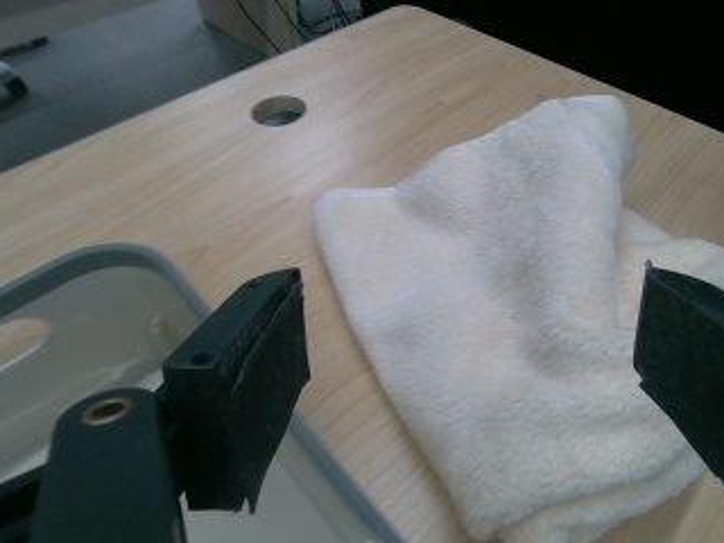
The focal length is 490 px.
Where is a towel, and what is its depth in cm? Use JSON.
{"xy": [507, 306], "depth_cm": 26.6}
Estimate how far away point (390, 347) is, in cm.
27.5
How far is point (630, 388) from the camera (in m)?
0.22
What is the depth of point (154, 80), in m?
1.60
